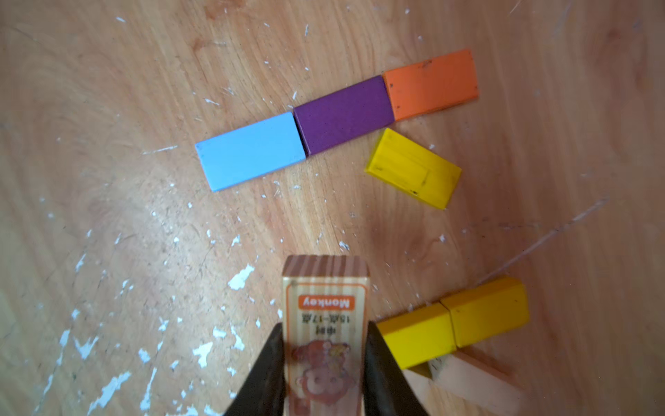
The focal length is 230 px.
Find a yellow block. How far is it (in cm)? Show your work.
Pixel: (414, 169)
Edge pixels: (374, 149), (454, 190)
Apparent span = sqrt((454 - 374)^2 + (190 - 149)^2) = 90 px
Actual span: about 6.3 cm
Distance = focal length * actual span / apparent span = 230 * 6.3 / 90 = 16.1 cm
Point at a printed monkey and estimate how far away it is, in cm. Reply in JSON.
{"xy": [323, 380], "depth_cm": 8.0}
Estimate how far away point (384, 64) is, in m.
0.161
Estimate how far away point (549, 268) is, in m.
0.188
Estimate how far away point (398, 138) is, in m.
0.154
